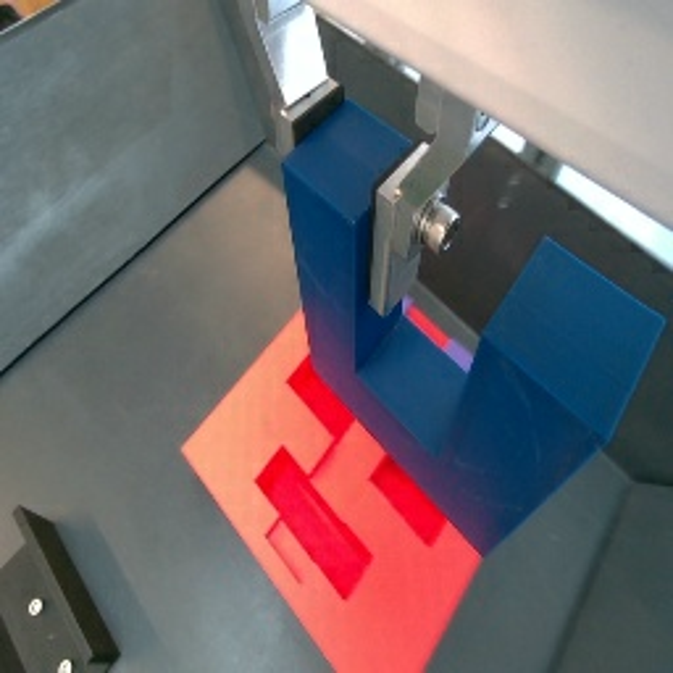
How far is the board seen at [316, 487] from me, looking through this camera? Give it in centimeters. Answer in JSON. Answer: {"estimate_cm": 35.6}
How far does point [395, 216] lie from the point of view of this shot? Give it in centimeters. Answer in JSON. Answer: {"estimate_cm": 11.5}
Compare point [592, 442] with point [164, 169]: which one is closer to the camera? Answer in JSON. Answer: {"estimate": "point [592, 442]"}
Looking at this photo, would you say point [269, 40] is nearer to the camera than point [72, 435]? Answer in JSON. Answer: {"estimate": true}
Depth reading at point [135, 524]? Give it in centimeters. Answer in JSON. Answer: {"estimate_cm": 38.5}
